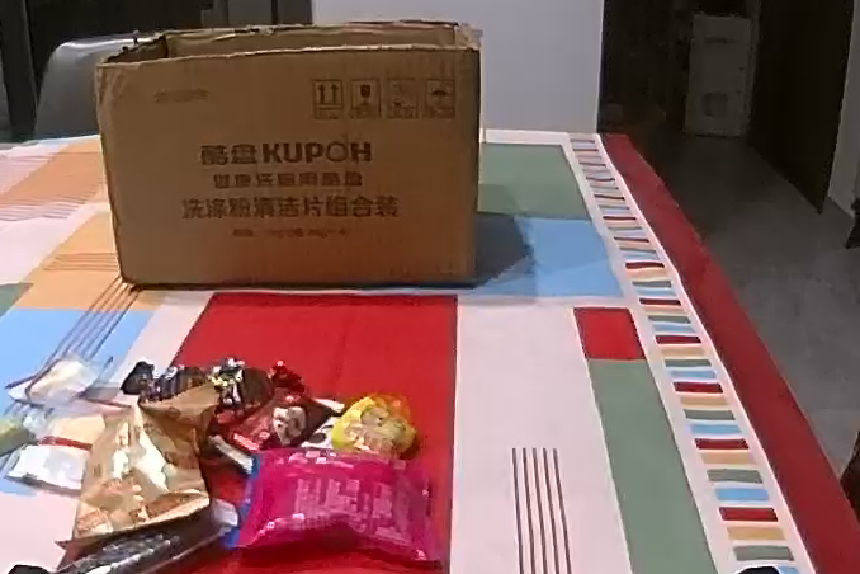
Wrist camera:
[request] Which is the more compact object in reality, the pink packet or the cardboard box located at (272, 153)?
[reply] The pink packet
[request] Would a robot that picked up the cardboard box located at (272, 153) and carried it to the pink packet need to move it farther from the camera or closer to the camera?
[reply] Closer
[request] To be placed on the cardboard box located at (272, 153), does the pink packet have to go down or up in the frame?
[reply] Up
[request] Which way, right or left, should the cardboard box located at (272, 153) be shifted to be centred horizontally in the image?
[reply] Right
